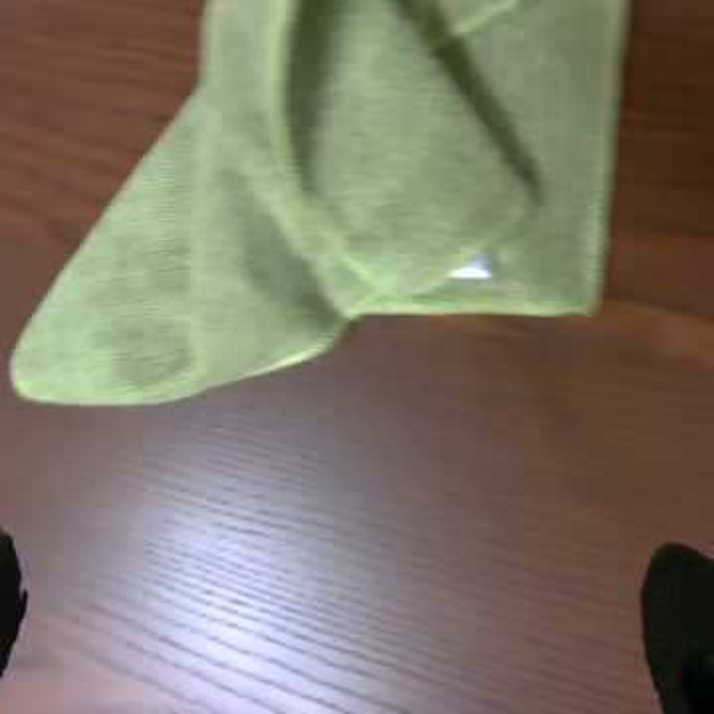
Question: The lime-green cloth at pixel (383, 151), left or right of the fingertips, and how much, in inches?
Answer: Right by 0.7 inches

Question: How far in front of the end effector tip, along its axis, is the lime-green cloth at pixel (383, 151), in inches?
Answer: 6.2 inches

